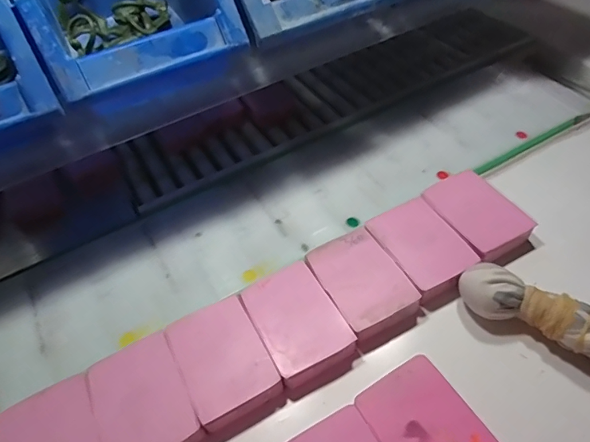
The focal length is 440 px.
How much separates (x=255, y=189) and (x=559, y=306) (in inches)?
9.64

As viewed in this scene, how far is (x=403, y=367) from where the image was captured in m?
0.257

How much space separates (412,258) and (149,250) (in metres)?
0.206

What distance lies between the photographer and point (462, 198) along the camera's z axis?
1.133 feet

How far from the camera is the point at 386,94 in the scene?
1.572 ft

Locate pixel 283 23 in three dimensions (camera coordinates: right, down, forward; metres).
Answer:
(-0.008, -0.135, 0.299)

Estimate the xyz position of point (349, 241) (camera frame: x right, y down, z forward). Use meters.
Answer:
(0.041, 0.015, 0.330)

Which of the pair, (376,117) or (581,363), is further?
(376,117)

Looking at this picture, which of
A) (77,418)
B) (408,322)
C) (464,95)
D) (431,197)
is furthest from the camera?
(464,95)

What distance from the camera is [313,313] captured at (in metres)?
0.294

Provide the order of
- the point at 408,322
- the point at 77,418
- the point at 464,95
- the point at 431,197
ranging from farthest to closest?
the point at 464,95 → the point at 431,197 → the point at 408,322 → the point at 77,418

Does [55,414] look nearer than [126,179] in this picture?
Yes

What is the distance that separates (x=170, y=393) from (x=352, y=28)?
0.306m

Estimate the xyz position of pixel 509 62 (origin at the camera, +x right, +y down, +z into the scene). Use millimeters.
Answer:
(249, -185, 507)

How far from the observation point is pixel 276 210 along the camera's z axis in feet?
1.212

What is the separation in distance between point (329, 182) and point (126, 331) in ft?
0.664

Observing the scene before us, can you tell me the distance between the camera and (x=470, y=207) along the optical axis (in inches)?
13.38

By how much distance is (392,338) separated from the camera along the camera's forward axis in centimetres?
29.9

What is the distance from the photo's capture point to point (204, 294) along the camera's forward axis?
32.2 centimetres

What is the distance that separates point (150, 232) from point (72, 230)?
0.074 m

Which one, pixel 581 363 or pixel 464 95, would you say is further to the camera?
pixel 464 95

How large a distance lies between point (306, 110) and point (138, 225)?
0.707 ft

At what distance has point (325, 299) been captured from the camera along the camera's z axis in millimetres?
299
